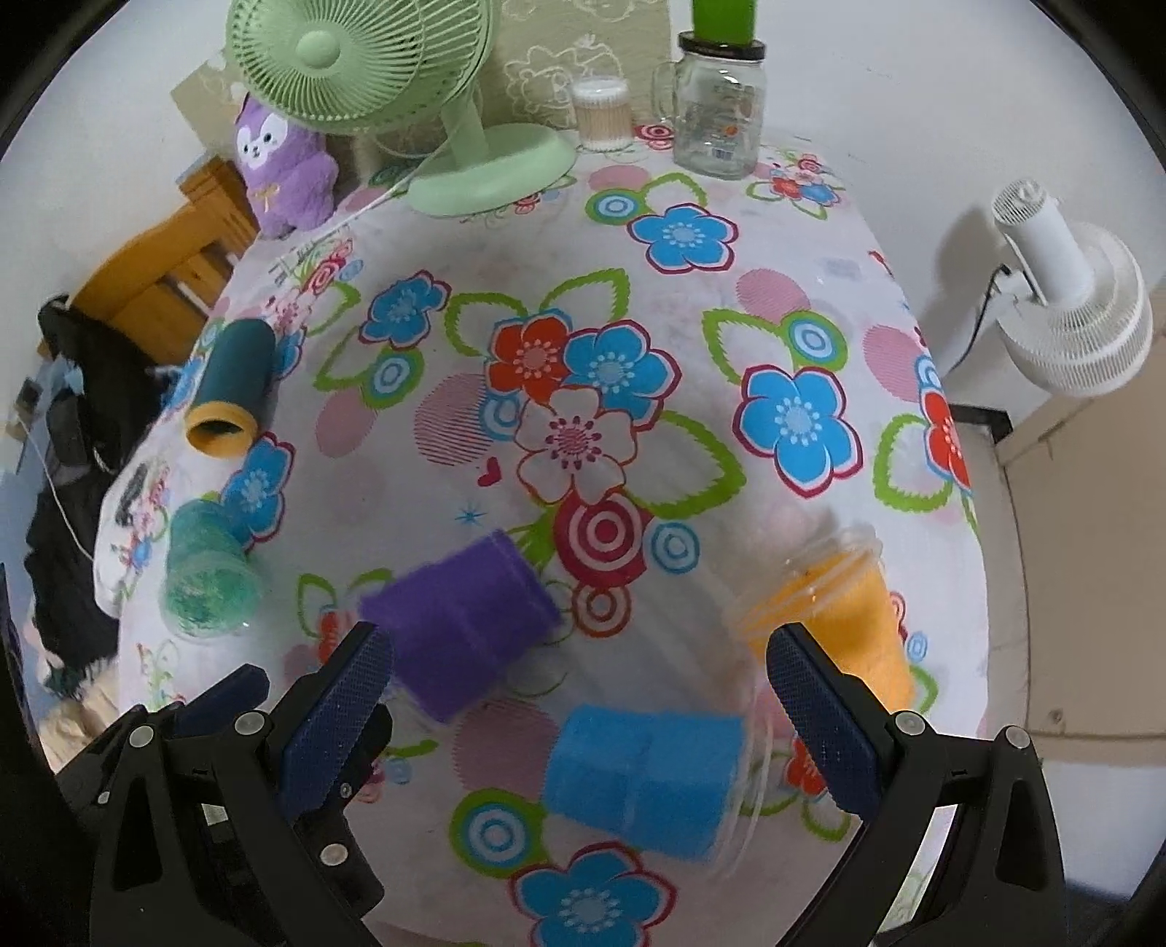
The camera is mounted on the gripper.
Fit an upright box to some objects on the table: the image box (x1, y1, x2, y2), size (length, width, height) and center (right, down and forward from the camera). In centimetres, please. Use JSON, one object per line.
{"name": "blue plastic cup", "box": [543, 705, 753, 862], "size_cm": [7.2, 5.8, 6.8], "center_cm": [2.5, 12.0, 15.3]}

